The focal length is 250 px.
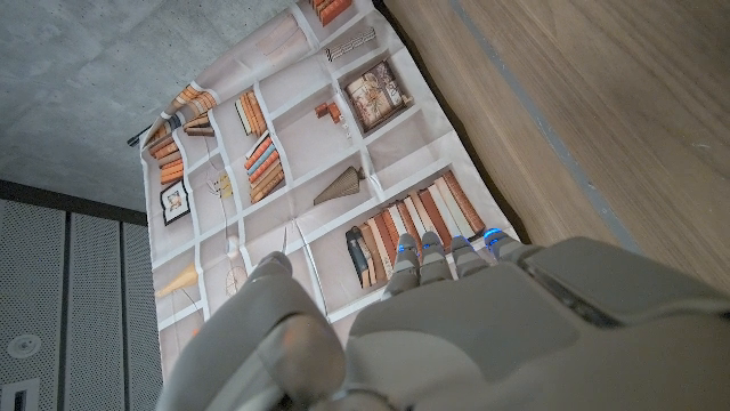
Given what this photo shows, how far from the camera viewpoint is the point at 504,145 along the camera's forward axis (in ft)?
1.230

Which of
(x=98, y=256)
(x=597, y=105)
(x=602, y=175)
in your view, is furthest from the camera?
(x=98, y=256)

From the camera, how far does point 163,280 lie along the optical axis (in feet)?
2.224

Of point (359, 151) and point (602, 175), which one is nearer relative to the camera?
point (602, 175)

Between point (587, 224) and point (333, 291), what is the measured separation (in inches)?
16.47

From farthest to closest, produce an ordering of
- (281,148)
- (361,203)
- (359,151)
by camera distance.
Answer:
(281,148)
(359,151)
(361,203)

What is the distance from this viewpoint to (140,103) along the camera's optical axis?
0.933 meters

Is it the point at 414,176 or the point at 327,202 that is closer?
the point at 414,176

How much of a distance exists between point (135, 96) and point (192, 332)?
0.831 metres

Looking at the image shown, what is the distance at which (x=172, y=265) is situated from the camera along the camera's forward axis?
680 millimetres

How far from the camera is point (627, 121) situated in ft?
0.580

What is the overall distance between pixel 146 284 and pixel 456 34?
154.2 cm

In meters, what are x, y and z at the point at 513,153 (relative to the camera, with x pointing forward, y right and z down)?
(0.357, 0.208, -0.084)

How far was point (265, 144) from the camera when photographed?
67.1 cm

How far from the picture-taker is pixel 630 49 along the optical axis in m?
0.156

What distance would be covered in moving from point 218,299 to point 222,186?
0.909ft

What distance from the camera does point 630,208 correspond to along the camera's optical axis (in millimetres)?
206

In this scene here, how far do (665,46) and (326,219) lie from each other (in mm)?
505

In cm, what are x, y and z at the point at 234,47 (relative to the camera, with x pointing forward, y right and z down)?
(73.0, -38.1, -45.3)

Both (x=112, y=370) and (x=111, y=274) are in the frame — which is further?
(x=111, y=274)

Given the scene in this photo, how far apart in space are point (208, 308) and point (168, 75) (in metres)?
0.785

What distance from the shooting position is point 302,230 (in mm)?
578

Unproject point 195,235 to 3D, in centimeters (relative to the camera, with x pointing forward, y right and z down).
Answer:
(68.4, -46.1, 4.3)
